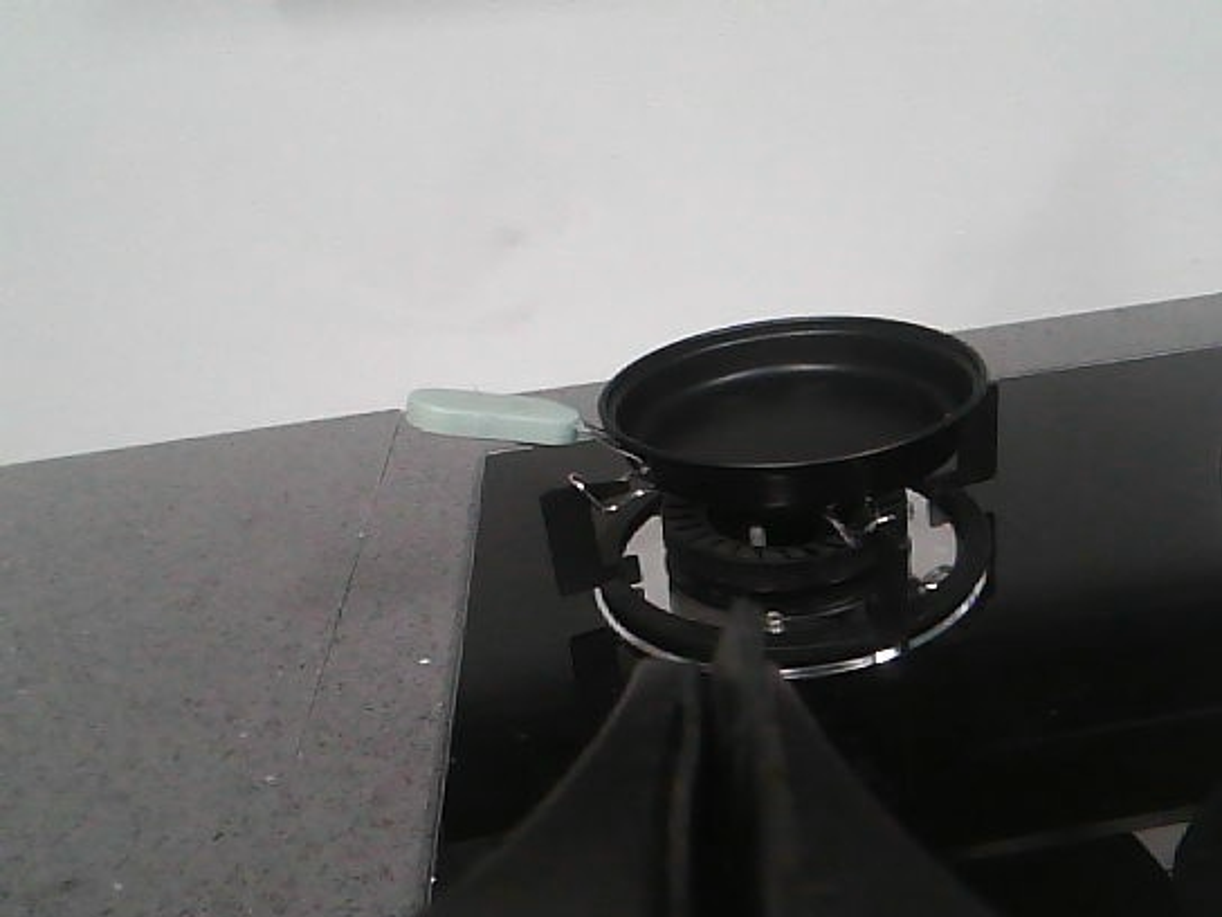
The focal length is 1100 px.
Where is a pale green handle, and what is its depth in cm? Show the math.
Position in the image: (484, 416)
Opposite edges: (405, 407), (581, 425)
Size in the image = sqrt((581 - 405)^2 + (425 - 407)^2) = 177 px
Real size ≈ 6.6 cm
Distance from the camera = focal length * real size / size in the image = 1100 * 6.6 / 177 = 41.0 cm
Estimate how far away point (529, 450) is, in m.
0.65
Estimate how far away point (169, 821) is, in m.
0.40
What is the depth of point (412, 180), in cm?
66.6
